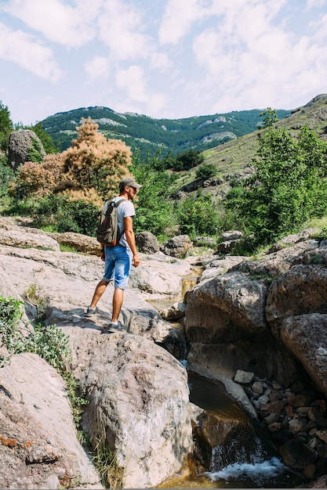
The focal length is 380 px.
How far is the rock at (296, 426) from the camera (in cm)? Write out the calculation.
Endpoints: (288, 426), (306, 426)
Real span ~ 24.3 cm
Span in pixels = 306 - 288 = 18 px
Distance = focal length * real span / span in pixels = 380 * 24.3 / 18 = 513.0 cm
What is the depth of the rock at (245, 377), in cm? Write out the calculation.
Endpoints: (234, 375), (253, 379)
Real span ~ 32.1 cm
Span in pixels = sqrt((253 - 234)**2 + (379 - 375)**2) = 19 px
Distance = focal length * real span / span in pixels = 380 * 32.1 / 19 = 642.0 cm
